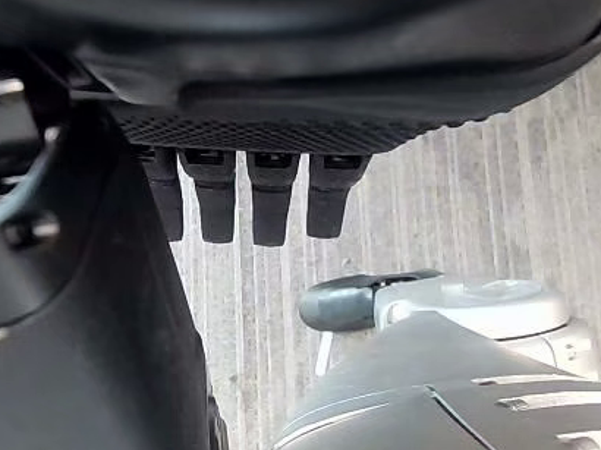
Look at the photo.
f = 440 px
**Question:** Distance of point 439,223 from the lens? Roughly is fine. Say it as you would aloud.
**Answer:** Fifty-seven centimetres

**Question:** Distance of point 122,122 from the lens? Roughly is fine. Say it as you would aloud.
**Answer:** Seven centimetres

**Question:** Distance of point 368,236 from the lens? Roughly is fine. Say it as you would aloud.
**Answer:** Fifty-eight centimetres

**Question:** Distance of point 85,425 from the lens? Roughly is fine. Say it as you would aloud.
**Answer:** Five centimetres

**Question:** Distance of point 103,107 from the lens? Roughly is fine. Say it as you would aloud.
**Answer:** Six centimetres

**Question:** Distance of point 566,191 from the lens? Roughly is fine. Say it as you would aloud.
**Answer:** Fifty-five centimetres

